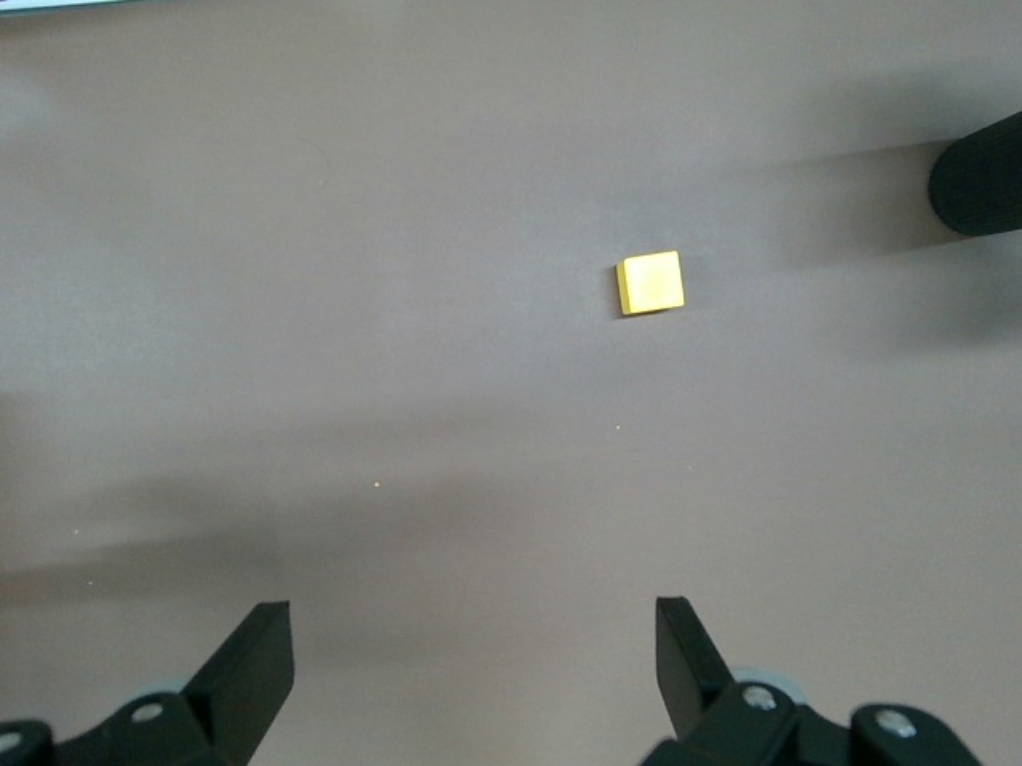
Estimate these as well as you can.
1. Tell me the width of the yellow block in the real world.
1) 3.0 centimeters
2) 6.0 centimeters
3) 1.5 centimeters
2
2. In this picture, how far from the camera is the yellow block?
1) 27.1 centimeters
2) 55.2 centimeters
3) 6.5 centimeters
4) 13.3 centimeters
2
